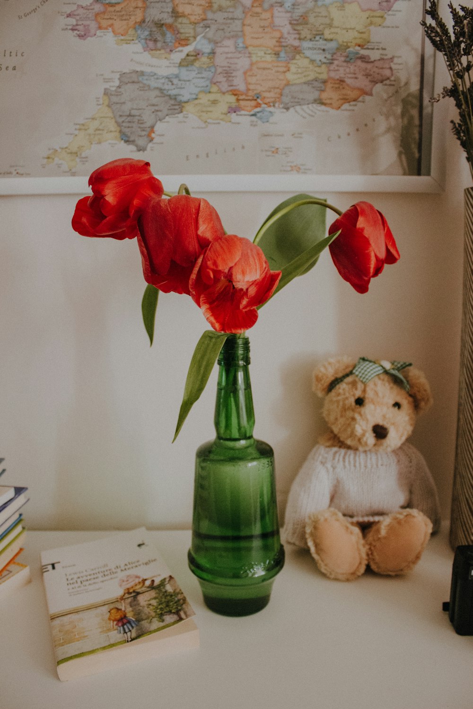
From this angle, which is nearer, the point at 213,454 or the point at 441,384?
the point at 213,454

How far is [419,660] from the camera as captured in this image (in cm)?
60

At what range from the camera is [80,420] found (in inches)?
37.1

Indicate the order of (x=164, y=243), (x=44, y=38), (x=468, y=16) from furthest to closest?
(x=44, y=38)
(x=468, y=16)
(x=164, y=243)

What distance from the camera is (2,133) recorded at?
2.81 feet

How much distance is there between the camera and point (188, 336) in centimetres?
91

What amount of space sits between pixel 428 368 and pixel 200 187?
53 centimetres

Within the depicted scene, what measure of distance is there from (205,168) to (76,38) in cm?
30

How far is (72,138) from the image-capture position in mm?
854

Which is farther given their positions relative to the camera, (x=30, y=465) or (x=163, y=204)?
(x=30, y=465)

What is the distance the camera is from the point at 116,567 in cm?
77

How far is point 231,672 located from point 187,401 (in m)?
0.33

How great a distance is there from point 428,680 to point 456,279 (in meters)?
0.63

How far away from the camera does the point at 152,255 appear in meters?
0.52

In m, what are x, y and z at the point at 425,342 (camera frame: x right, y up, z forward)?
(0.35, 0.02, 0.92)

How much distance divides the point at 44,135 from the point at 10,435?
55 centimetres

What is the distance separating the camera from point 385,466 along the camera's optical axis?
84cm

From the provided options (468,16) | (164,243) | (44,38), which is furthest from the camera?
(44,38)

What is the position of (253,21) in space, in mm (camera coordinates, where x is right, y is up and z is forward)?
(28, 553, 823)

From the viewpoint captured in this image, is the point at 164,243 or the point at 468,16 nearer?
the point at 164,243

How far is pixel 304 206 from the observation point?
2.56 ft

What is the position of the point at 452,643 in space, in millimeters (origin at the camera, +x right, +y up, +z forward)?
(274, -366, 628)

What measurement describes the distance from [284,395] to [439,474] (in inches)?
13.2
